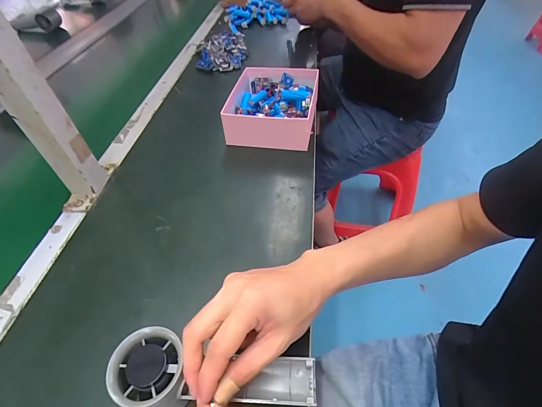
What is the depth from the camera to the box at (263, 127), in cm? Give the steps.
Edges: (220, 112), (315, 112)
Actual size across the line of sight ≈ 17.0 cm
Apparent size = 315 - 220 = 95 px
Focal length ≈ 310 px
Distance = focal length × actual size / apparent size = 310 × 17.0 / 95 = 55.5 cm
